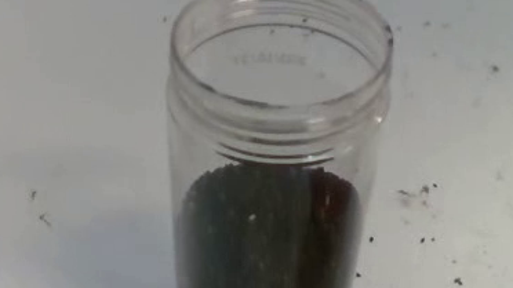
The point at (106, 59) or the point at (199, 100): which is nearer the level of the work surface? The point at (106, 59)
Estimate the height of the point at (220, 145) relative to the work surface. Roughly 0.163 m
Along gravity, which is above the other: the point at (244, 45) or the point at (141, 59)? The point at (244, 45)
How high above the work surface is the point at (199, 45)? Roughly 0.174 m
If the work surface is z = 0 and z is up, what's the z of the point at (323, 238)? Roughly 0.124 m
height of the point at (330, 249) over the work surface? Roughly 0.118 m
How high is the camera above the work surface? Roughly 0.322 m
